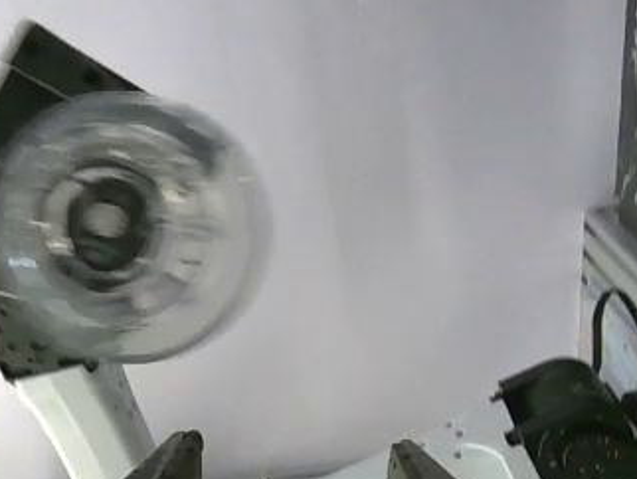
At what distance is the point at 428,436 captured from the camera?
0.535 meters

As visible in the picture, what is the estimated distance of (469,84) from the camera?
0.758 metres

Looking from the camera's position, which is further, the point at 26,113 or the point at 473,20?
the point at 473,20

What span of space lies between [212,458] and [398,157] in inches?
16.76

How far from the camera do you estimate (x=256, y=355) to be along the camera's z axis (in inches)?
34.10

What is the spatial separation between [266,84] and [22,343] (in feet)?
1.273

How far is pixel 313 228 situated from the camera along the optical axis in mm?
809

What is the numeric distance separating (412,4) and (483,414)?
387 mm

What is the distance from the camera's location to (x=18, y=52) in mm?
345

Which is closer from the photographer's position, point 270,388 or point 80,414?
point 80,414

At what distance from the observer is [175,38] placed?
73.4 cm

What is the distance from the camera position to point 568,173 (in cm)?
79.5

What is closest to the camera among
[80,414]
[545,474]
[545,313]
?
[80,414]

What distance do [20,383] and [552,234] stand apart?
1.852 ft

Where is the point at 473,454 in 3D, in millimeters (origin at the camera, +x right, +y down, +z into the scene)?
(105, 144, 511)

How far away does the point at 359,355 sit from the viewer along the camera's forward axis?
2.854 ft

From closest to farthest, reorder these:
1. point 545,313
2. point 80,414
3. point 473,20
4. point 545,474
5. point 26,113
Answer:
point 26,113
point 80,414
point 545,474
point 473,20
point 545,313

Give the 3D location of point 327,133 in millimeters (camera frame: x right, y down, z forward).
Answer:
(8, -101, 772)

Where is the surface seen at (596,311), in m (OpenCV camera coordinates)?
(0.277, 0.073, 0.777)

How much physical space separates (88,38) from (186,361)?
1.155ft

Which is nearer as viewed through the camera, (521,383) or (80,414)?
(80,414)

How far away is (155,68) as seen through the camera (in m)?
0.743

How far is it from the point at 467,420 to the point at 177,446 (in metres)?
0.430
